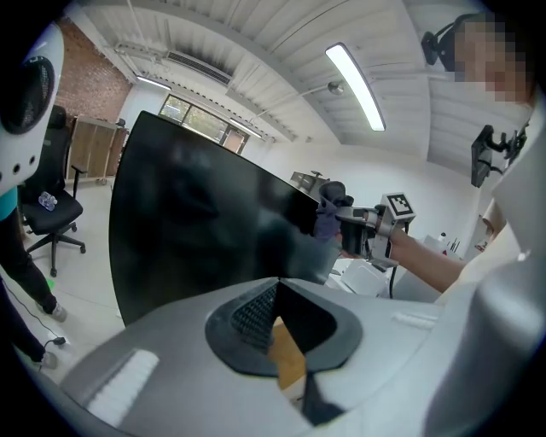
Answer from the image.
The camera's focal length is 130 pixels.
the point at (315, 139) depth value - 3036 millimeters
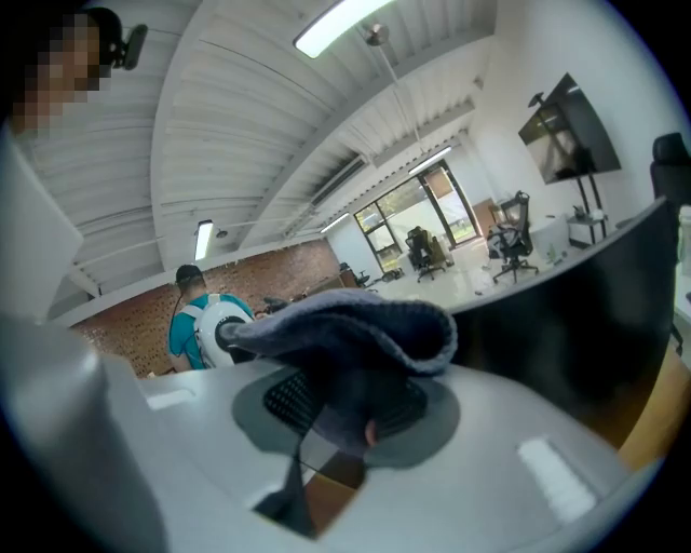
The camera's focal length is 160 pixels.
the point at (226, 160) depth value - 1379 millimeters
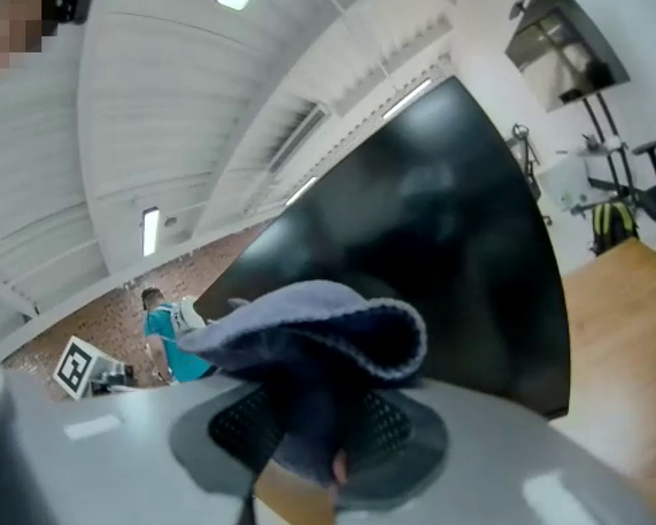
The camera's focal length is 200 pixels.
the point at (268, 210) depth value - 5300 millimeters
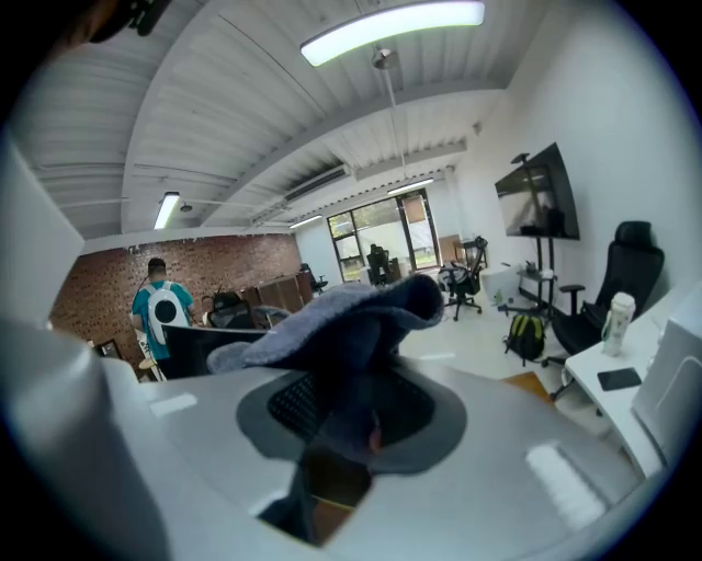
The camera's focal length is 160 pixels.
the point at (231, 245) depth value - 3556 millimeters
